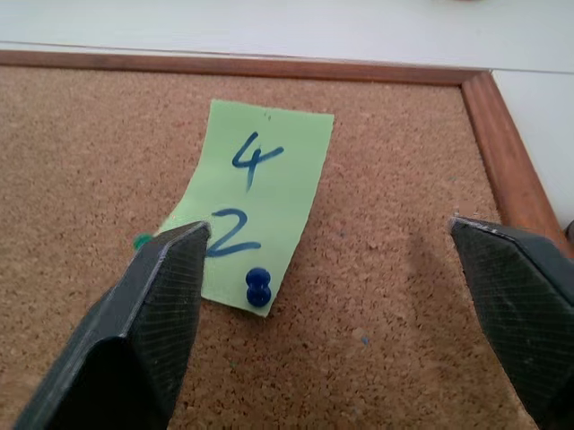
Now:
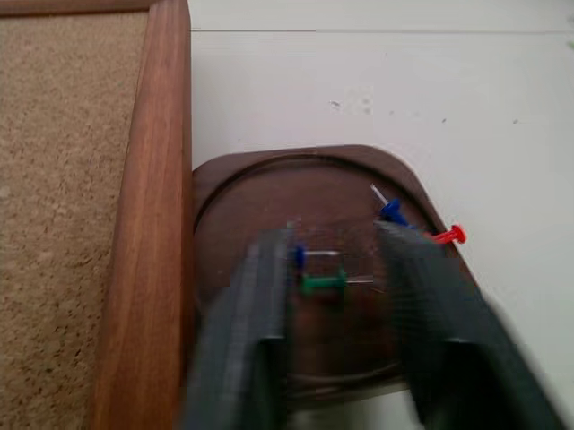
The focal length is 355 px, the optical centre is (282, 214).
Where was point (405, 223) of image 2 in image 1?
out of view
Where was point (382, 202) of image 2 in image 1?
out of view
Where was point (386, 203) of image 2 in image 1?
out of view
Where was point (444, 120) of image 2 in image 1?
out of view
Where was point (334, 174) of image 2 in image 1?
out of view
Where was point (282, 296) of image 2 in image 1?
on the gripper
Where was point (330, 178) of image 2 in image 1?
out of view
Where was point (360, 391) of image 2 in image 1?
out of view
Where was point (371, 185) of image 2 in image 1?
out of view
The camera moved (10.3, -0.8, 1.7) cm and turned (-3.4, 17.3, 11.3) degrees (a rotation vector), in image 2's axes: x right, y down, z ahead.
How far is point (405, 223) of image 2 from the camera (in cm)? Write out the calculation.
In image 1: out of view, so can't triangulate
Depth ≈ 12.3 cm
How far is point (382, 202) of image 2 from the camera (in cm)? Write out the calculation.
In image 1: out of view, so can't triangulate
Depth ≈ 12.9 cm
